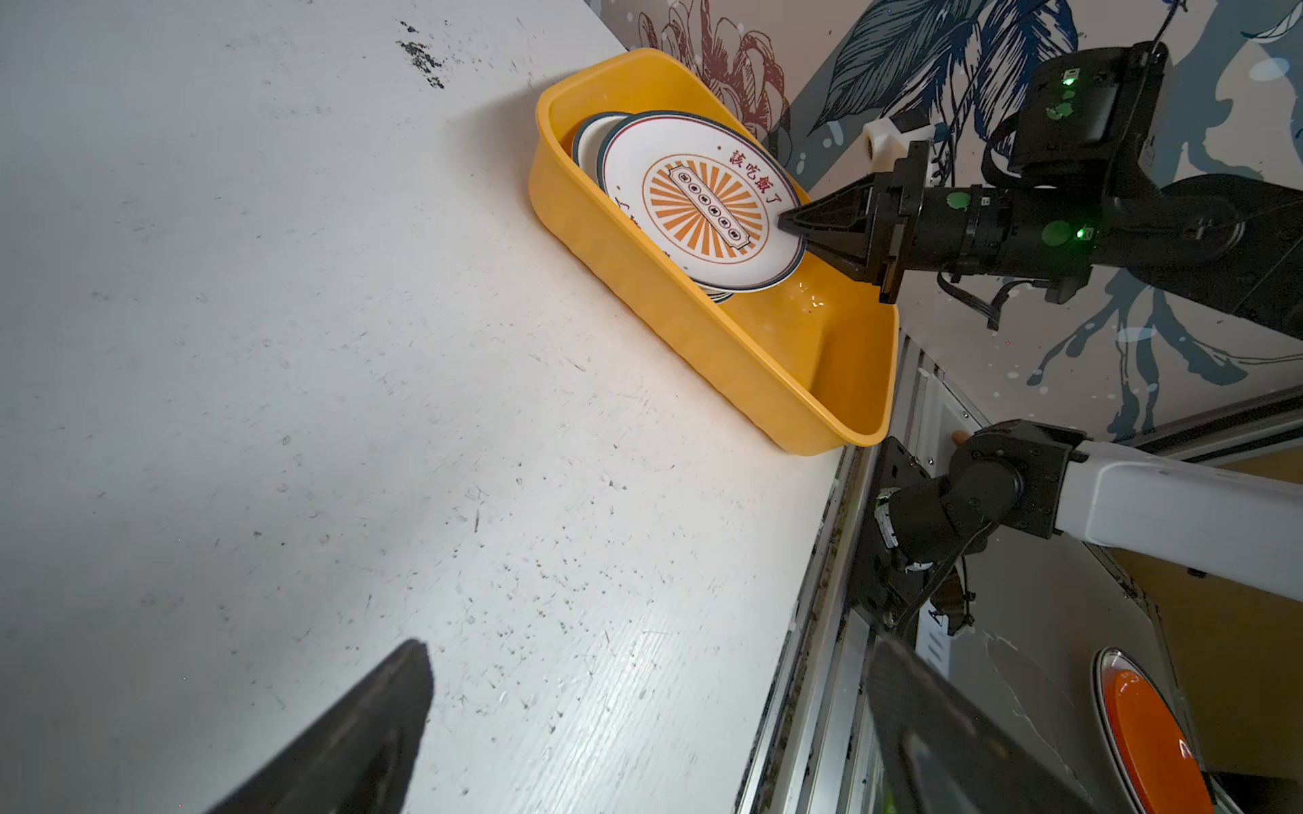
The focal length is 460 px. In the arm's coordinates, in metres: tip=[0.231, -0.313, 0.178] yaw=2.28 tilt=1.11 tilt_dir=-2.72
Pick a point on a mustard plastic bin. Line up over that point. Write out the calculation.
Mustard plastic bin: at (794, 349)
Going straight down, the gripper lands at: (468, 690)
Offset right in the image ≈ 0.269 m
Offset up in the image ≈ 0.289 m
Image right, in the arm's axes = (cos(yaw), sin(yaw)) = (cos(2.28), sin(2.28)) = (-0.651, 0.759)
Image up, in the arm's axes = (-sin(yaw), cos(yaw)) = (-0.759, -0.651)
Move = offset right × image right + offset up × image up = 0.269 × (-0.651, 0.759) + 0.289 × (-0.759, -0.651) = (-0.394, 0.016) m
Target = tip + move = (0.231, -0.313) + (-0.394, 0.016) = (-0.163, -0.297) m
Length of the move = √((-0.394)² + 0.016²) = 0.394 m
Lined up before the move (within 0.02 m)? 0.394 ≥ 0.02, so no
